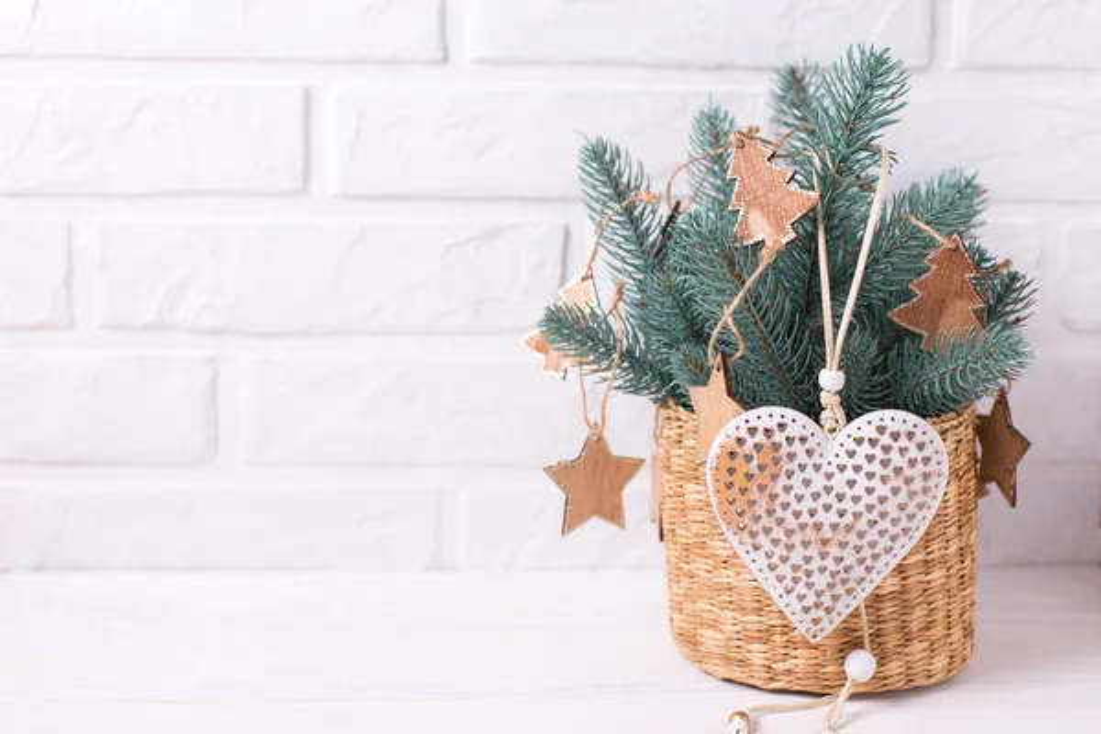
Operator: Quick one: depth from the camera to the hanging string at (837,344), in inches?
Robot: About 27.5 in
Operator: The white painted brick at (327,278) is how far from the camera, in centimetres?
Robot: About 91.7 cm
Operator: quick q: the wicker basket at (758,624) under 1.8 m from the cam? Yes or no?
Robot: Yes
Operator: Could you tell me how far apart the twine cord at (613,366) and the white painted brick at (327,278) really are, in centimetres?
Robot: About 21.1 cm
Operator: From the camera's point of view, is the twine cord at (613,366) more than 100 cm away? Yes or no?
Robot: No
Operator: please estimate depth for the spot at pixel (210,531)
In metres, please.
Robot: About 0.937 m
